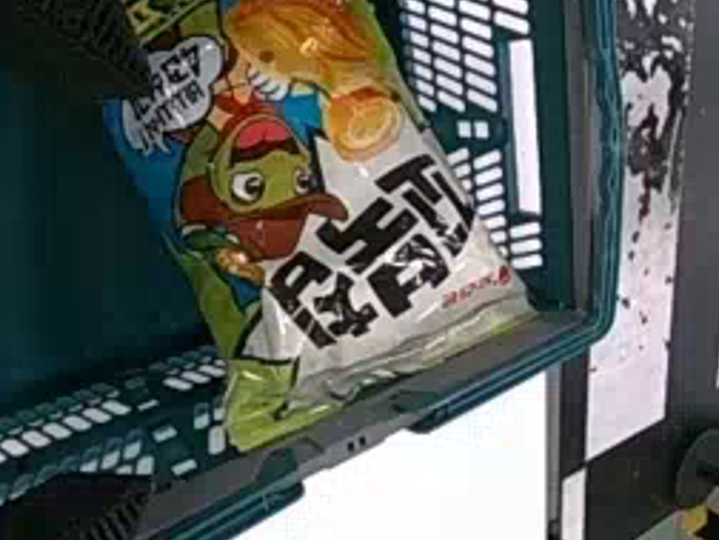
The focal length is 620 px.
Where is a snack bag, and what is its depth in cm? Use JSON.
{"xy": [349, 270], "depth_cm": 26.1}
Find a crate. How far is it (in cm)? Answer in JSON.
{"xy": [49, 367], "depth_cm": 31.7}
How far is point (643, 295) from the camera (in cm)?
190.1
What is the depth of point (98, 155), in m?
0.313
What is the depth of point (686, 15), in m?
1.716
